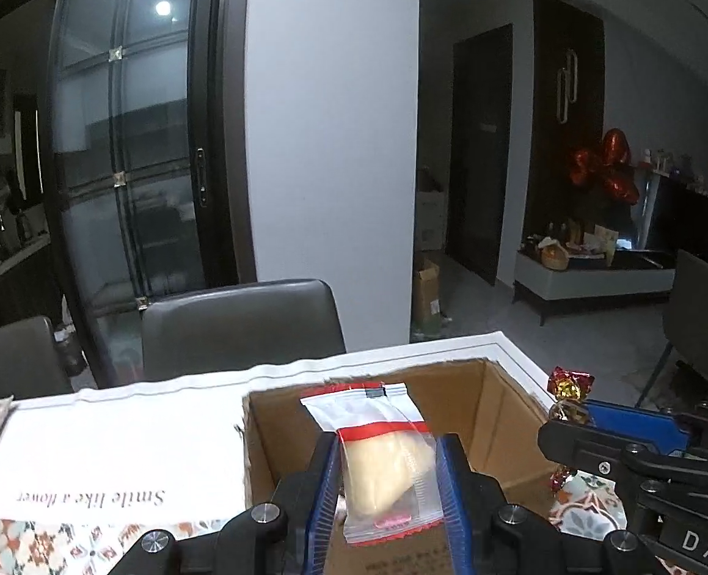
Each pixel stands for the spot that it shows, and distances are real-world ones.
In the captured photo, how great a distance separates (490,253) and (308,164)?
205.8cm

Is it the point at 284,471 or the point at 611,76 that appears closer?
the point at 284,471

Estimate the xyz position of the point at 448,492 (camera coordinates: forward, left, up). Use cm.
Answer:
(8.9, -2.5, -5.5)

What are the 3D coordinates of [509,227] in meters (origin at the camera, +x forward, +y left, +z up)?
(2.580, -1.122, 0.474)

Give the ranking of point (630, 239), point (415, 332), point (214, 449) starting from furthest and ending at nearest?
point (630, 239)
point (415, 332)
point (214, 449)

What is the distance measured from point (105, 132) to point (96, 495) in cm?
130.1

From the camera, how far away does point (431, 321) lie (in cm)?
161.5

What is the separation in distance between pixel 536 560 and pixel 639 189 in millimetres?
3376

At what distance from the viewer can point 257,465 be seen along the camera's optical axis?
260mm

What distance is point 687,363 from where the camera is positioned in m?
1.421

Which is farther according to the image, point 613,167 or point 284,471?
point 613,167

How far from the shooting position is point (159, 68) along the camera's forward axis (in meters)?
1.078

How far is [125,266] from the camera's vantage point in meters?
1.316

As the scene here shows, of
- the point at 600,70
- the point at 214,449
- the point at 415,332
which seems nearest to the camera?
the point at 214,449

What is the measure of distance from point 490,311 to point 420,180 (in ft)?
5.715

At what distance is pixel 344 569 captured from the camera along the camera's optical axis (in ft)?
0.658

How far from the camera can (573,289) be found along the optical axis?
215.3cm

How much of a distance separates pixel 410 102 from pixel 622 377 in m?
1.758

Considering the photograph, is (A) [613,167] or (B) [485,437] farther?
(A) [613,167]

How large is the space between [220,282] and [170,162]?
51.0 centimetres

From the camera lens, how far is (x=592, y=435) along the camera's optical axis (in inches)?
4.40

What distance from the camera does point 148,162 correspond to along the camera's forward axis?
120.0 cm

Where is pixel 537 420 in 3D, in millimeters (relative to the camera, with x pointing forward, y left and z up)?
(268, -151, -106)
